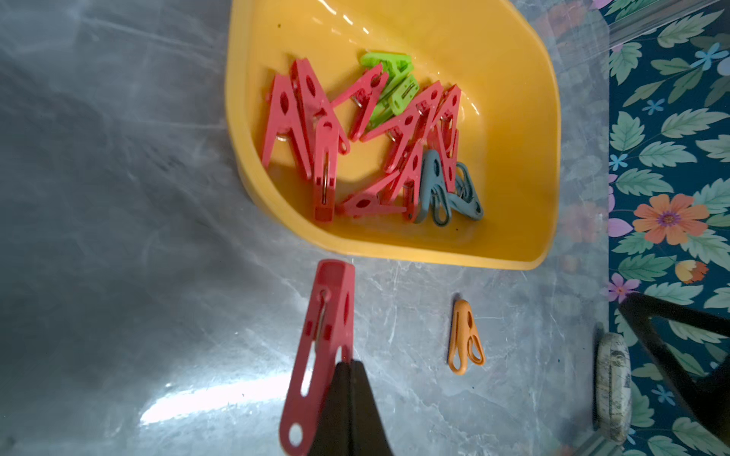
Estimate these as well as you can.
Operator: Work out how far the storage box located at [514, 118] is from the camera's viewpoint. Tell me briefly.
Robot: It's roughly 0.229 m from the lens.
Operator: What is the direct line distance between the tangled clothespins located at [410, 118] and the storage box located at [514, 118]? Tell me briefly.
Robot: 0.110 m or so.
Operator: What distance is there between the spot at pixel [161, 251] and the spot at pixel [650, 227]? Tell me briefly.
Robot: ~0.768 m
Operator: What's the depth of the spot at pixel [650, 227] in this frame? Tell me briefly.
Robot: I'd say 0.496 m.
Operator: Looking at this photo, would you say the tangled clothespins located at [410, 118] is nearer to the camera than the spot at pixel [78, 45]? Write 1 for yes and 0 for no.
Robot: 0
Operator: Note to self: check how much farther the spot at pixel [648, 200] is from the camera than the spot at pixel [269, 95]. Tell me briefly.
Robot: by 0.356 m
